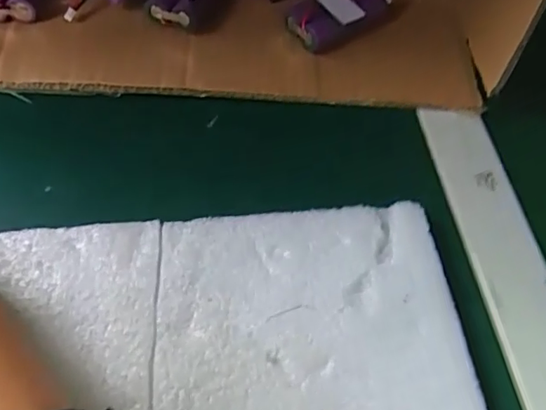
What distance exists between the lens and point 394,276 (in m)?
0.280

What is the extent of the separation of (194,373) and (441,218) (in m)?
0.154

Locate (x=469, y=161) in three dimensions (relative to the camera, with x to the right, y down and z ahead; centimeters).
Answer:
(11.9, -2.7, 33.8)

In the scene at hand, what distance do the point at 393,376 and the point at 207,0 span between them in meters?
0.264

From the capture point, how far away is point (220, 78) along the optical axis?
1.160 feet

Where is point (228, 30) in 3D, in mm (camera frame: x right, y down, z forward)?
(-30, -117, 373)

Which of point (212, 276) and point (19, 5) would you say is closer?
point (212, 276)

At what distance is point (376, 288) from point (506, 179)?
123 mm

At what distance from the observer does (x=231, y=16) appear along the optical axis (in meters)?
0.376

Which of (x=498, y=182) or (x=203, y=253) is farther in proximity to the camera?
(x=498, y=182)

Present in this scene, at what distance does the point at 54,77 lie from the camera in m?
0.339

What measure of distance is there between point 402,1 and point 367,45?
56mm

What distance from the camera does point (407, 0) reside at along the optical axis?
0.404m

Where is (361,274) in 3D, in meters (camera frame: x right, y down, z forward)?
(0.044, 0.034, 0.279)

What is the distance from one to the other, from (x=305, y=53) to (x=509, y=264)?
0.186 metres

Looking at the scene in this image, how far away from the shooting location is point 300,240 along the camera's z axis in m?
0.291

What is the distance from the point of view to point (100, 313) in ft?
0.855

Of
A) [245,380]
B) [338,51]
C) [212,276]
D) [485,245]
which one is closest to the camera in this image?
[245,380]

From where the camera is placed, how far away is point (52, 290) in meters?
0.265

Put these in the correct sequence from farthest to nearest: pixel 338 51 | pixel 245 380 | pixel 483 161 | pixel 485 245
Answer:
pixel 338 51 > pixel 483 161 > pixel 485 245 > pixel 245 380

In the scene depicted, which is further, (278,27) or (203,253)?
(278,27)

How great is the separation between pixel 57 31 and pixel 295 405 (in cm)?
27.2

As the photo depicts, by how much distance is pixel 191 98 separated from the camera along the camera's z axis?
13.67 inches
